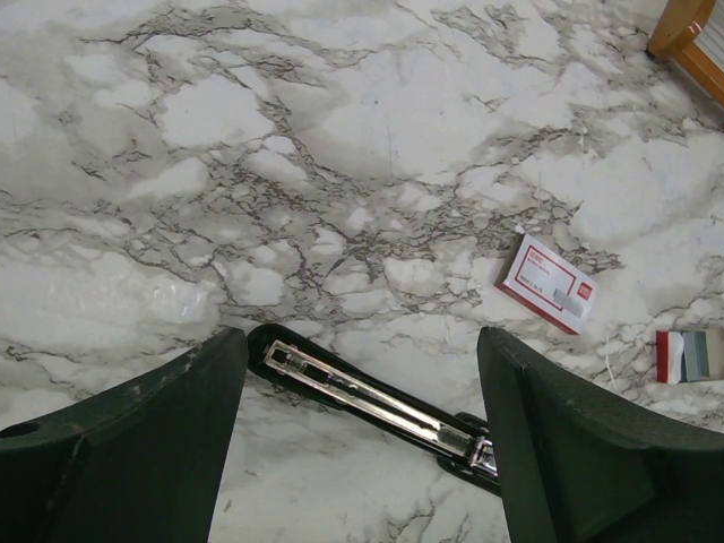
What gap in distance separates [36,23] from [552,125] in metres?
0.309

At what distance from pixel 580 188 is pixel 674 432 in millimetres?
306

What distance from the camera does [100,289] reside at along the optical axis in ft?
0.824

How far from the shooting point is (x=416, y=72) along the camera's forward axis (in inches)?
12.23

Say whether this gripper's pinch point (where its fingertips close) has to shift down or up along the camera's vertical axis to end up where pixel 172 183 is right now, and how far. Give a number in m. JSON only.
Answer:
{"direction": "up", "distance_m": 0.067}

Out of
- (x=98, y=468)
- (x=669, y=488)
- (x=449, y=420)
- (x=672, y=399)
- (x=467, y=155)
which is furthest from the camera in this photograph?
(x=672, y=399)

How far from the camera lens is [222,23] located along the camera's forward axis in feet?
0.914

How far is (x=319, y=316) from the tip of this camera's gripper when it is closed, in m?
0.134

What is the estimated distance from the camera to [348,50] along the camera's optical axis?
0.299 meters

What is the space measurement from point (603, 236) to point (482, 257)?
0.102m

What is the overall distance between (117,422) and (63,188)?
8.37 inches

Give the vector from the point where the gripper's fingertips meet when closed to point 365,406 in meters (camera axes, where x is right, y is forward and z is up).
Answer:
(0.001, 0.109, -0.051)

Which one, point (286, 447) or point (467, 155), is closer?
point (286, 447)

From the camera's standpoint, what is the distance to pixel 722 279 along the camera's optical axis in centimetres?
37.5

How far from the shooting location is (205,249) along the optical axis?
0.875ft

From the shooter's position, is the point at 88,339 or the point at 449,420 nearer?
the point at 88,339

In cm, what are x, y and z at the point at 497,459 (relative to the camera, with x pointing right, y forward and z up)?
(3.6, 12.6, -5.0)

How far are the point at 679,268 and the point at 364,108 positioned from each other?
0.883 feet

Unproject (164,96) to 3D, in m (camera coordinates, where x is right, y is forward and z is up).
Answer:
(-0.105, 0.267, 0.093)

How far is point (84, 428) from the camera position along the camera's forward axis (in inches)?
2.97

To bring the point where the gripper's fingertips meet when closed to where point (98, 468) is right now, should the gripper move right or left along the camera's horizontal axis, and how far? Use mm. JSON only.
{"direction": "left", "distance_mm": 39}

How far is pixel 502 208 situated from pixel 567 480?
10.27 inches

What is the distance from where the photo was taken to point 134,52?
26.4 centimetres

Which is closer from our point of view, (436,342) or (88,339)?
(88,339)

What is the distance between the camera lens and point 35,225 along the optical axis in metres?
0.245

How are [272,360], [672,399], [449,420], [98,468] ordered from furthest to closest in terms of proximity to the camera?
1. [672,399]
2. [449,420]
3. [272,360]
4. [98,468]

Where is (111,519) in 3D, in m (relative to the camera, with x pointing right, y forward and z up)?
(-0.038, 0.075, -0.038)
